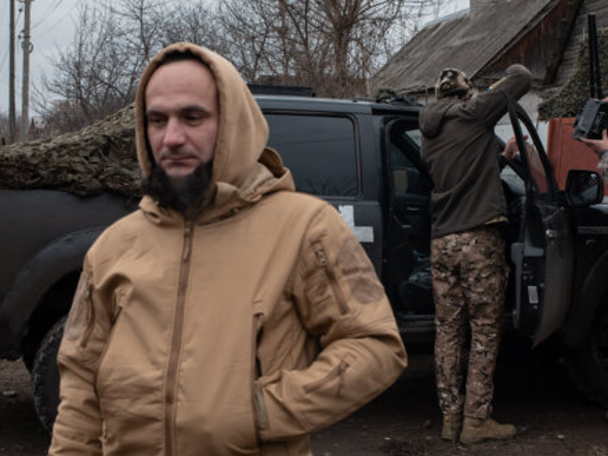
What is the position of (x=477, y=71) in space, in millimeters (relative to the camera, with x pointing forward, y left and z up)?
(24226, -4794, 4337)

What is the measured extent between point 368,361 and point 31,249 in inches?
130

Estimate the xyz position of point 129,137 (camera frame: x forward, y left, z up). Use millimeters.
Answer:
(4998, 997, 516)

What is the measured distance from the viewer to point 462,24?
30.2 metres

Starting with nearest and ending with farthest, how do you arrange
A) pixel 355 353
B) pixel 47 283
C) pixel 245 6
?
pixel 355 353
pixel 47 283
pixel 245 6

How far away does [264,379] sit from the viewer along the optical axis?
1.69 metres

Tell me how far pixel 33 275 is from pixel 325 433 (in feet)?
6.61

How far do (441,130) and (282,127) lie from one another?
94 cm

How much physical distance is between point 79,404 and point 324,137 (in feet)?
11.8

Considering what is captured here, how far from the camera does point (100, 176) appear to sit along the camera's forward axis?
480 centimetres

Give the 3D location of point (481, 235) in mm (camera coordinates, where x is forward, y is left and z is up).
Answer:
(4991, -1007, -43)

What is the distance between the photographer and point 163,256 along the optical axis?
70.3 inches

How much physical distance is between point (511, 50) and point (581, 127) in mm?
20054

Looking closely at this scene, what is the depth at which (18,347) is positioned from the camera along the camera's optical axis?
467 centimetres

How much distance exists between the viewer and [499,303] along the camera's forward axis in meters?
5.09

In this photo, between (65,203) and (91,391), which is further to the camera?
(65,203)

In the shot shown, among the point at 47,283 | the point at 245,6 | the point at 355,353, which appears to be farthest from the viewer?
the point at 245,6

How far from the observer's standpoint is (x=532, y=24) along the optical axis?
950 inches

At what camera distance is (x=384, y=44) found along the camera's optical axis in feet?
50.8

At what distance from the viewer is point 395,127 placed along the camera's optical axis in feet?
17.9

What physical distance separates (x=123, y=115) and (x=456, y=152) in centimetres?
199

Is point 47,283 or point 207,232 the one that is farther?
point 47,283

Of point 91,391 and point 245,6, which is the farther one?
point 245,6
